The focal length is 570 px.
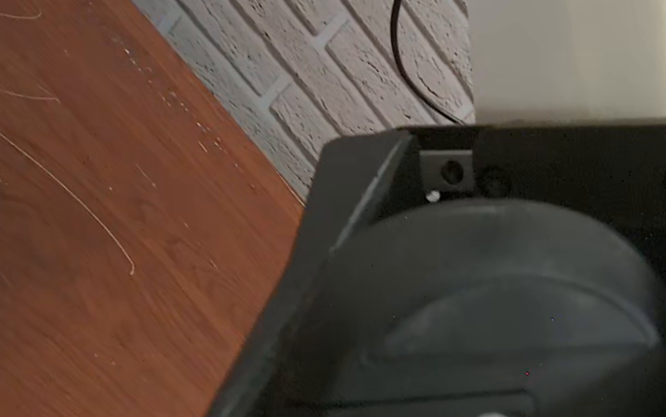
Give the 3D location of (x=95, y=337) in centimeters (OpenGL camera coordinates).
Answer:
(-12.3, -7.0, -36.2)

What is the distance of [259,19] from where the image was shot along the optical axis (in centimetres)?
65.1

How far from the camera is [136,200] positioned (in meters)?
0.457

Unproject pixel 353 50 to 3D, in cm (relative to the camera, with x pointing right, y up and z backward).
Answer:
(3.0, 14.8, -62.7)

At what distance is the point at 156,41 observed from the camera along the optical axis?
24.70 inches

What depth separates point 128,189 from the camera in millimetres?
457

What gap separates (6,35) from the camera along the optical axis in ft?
1.580

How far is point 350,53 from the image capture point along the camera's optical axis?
0.628 metres

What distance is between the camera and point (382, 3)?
605mm

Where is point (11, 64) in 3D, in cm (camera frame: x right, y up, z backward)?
(-19.4, 8.2, -46.5)

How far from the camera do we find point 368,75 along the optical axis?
24.72 inches

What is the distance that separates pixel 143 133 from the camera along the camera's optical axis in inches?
20.16
